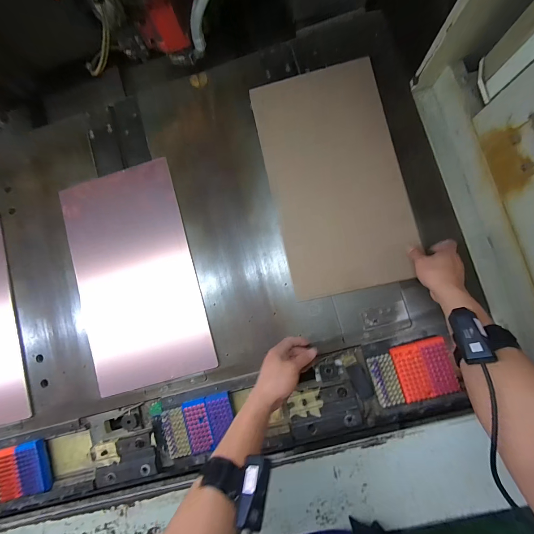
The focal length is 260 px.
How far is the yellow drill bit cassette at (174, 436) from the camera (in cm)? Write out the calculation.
Endpoints: (169, 409), (181, 457)
True span ≈ 11.0 cm
Span in the image = √((181 − 169)² + (457 − 409)²) = 49 px
Depth = focal length × true span ÷ span in the image = 260 × 11.0 ÷ 49 = 58.4 cm
